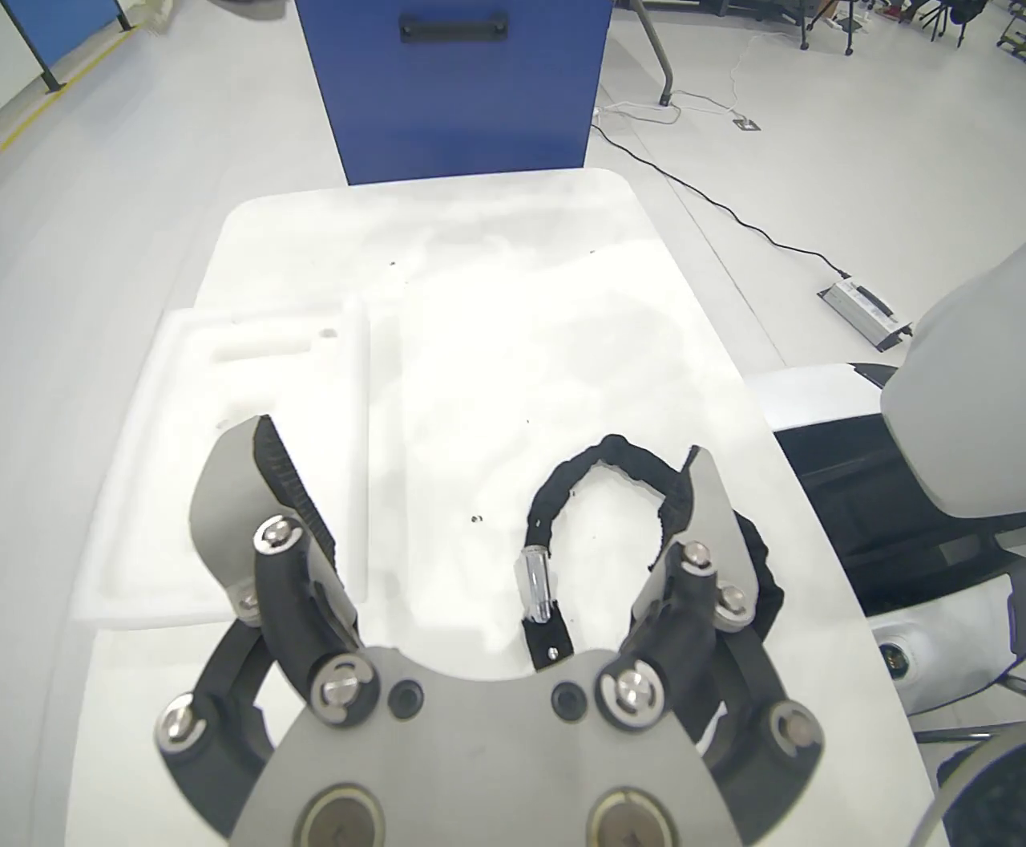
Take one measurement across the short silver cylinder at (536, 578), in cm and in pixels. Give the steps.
Actual span ≈ 5.2 cm
Edges: (536, 545), (537, 622)
Span in pixels = √((537 − 536)² + (622 − 545)²) = 77 px
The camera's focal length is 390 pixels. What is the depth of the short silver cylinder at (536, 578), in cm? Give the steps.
Distance from the camera = focal length × actual span / span in pixels = 390 × 5.2 / 77 = 26.3 cm
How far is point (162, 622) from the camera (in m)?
0.253
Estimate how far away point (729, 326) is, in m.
1.247
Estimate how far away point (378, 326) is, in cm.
43.0
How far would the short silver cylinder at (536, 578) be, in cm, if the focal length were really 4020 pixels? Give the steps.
Distance from the camera = focal length × actual span / span in pixels = 4020 × 5.2 / 77 = 271.5 cm
